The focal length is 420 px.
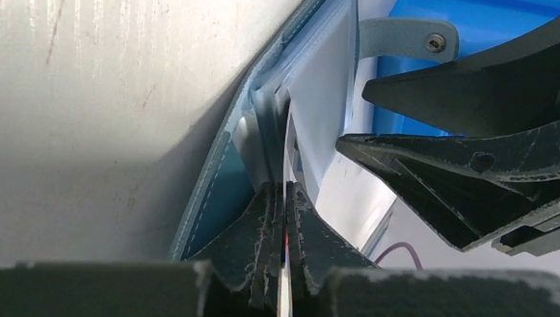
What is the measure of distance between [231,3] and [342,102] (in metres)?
0.11

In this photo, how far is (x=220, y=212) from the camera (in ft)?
0.46

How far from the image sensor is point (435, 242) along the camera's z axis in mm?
736

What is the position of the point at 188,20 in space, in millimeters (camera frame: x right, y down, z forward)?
(-23, -34, 102)

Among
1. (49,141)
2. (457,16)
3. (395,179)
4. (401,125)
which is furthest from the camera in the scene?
(401,125)

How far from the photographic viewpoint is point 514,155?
0.15m

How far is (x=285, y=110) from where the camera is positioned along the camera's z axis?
15.2 centimetres

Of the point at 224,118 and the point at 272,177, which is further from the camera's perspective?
the point at 272,177

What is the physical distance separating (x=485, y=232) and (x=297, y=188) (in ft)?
0.34

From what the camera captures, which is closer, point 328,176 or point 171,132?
point 171,132

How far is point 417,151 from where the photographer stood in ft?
0.60

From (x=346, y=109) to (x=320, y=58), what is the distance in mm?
62

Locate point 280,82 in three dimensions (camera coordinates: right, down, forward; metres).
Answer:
(0.000, -0.026, 0.144)

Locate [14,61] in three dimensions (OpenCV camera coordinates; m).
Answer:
(-0.044, -0.016, 0.070)

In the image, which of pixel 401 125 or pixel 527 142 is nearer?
pixel 527 142

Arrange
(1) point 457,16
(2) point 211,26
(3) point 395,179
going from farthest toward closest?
1. (1) point 457,16
2. (3) point 395,179
3. (2) point 211,26

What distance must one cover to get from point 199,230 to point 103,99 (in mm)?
57

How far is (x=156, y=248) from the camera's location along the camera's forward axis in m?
0.13

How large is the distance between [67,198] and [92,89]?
0.079ft

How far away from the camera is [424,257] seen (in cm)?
75.2

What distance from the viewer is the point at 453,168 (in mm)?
168

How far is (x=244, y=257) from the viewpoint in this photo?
0.265 ft
